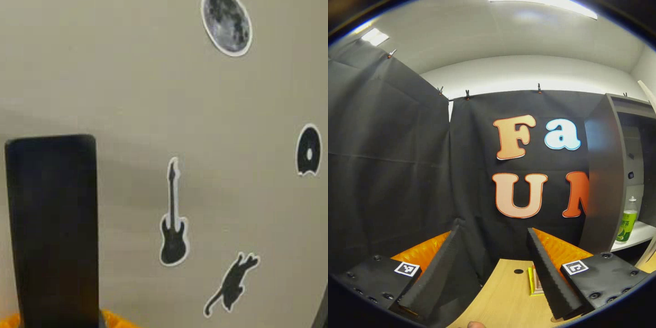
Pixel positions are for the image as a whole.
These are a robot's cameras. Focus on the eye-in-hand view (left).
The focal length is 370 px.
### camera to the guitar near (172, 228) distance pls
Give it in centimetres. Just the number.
17.8

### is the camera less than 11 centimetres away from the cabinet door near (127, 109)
no

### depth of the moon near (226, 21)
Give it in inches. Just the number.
6.9

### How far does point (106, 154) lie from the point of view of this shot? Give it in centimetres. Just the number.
15.2

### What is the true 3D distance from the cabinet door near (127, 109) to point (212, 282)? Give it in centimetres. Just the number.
12.1

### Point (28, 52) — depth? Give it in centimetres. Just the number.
12.7

